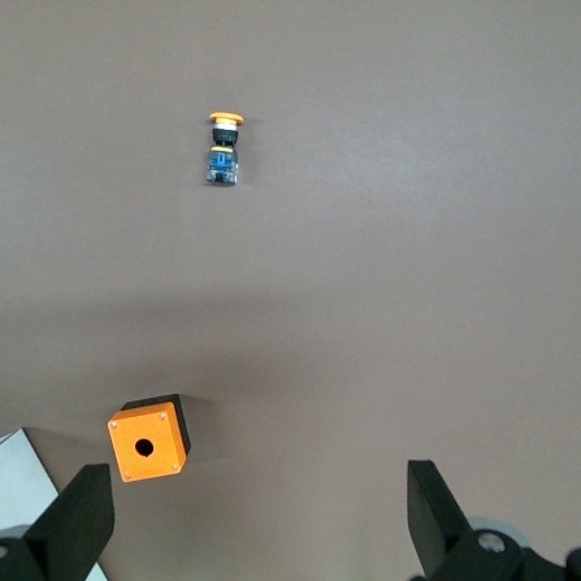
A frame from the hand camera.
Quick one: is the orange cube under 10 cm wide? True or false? true
